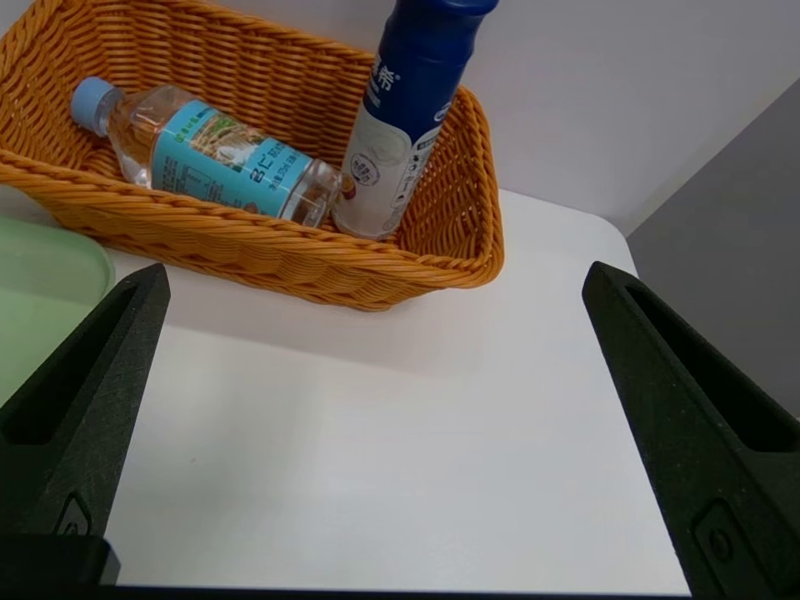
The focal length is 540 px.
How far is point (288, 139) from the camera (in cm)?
41.7
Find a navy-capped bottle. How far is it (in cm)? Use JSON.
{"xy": [432, 26], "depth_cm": 24.9}
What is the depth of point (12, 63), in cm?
28.7
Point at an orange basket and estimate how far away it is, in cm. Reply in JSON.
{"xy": [273, 73], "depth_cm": 38.8}
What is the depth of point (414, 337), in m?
0.360
